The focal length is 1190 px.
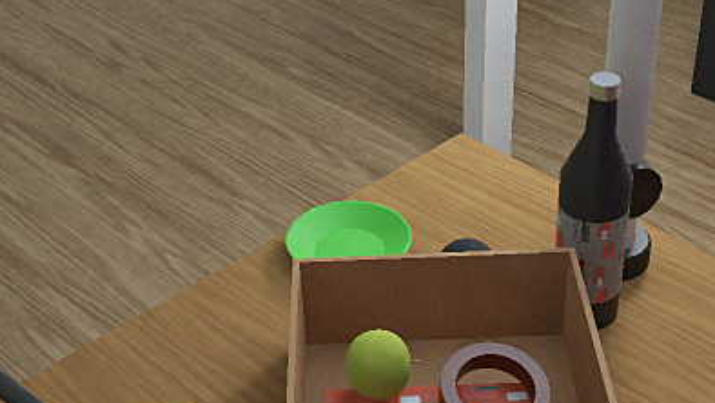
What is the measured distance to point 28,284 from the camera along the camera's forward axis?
2512 millimetres

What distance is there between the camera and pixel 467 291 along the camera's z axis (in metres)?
1.291

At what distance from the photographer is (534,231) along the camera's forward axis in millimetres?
1494

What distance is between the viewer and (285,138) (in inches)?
116.17

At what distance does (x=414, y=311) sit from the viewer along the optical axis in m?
1.306

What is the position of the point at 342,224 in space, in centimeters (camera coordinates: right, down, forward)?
(-2.0, 2.9, 151.0)

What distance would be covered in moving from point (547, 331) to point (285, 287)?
31.4 cm

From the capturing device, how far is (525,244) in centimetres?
147.3

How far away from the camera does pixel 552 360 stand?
129.6cm

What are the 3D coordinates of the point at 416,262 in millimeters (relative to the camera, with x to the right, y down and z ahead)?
(63, 65, 1267)

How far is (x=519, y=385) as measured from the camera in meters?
1.157
